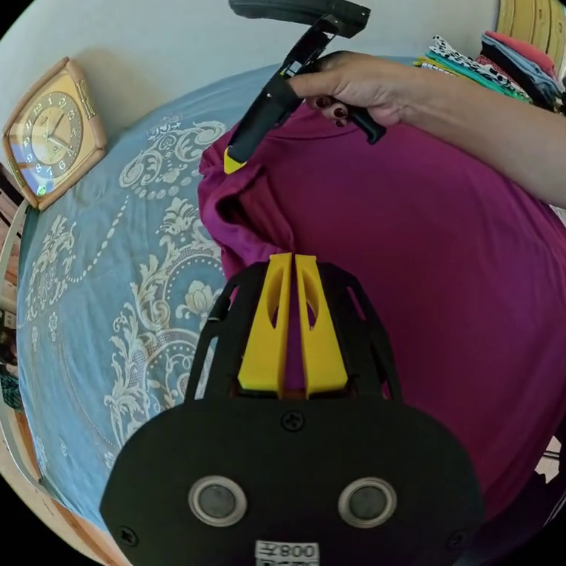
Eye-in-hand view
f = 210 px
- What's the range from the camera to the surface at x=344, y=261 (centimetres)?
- 19.8 cm
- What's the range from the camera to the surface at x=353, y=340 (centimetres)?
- 7.5 cm
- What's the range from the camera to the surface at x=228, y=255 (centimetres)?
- 21.0 cm
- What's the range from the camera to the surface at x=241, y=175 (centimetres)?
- 23.4 cm
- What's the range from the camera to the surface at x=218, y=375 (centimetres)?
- 6.6 cm
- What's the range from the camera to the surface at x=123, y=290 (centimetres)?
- 22.6 cm
